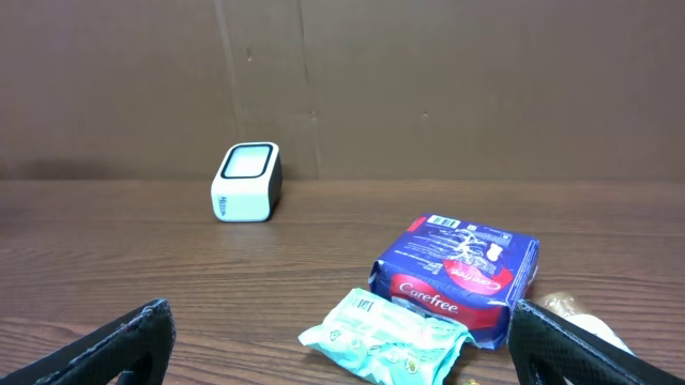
Operator: How far is the wipes packet located at (396, 347) in front of your fingers, counting only the direction they point?
a: 12.4 cm b: 25.0 cm c: 6.2 cm d: 50.4 cm
Robot: a
Operator: How far do you have to raise or lower the gripper, in its own frame, to point straight at the wipes packet located at (396, 347)?
a: up 15.3 cm b: down 15.3 cm
Robot: b
Operator: Quick one: lateral offset from the jaws to the wipes packet located at (396, 347)?
a: right 4.4 cm b: left 4.4 cm
Robot: a
